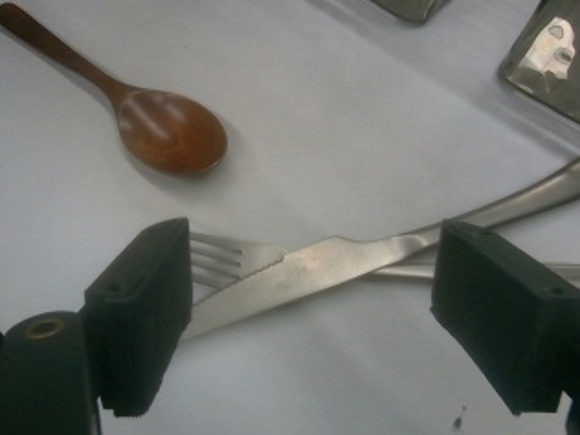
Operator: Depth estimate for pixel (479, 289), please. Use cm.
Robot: 8.2 cm.
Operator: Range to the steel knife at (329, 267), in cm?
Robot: 17.2 cm.
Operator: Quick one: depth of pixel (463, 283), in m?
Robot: 0.087 m.
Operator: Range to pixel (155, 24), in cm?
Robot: 23.5 cm.
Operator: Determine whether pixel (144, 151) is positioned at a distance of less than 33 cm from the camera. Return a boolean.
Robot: True
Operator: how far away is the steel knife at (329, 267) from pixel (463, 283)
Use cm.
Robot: 8.8 cm.
